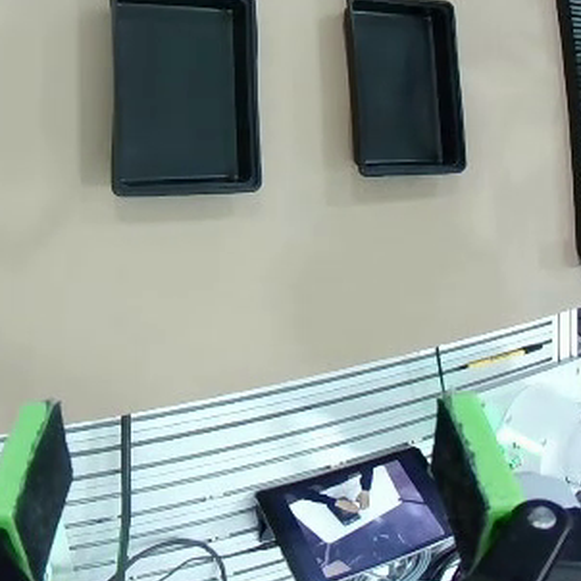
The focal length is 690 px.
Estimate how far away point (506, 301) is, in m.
0.791
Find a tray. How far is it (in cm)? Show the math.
Location: (183, 37)
Endpoints: (115, 88), (255, 87)
Apparent size = sqrt((255 - 115)^2 + (88 - 87)^2) = 140 px
Actual size ≈ 12.9 cm
Distance = focal length * actual size / apparent size = 690 * 12.9 / 140 = 63.6 cm
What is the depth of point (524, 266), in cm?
80.2
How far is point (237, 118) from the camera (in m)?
0.650
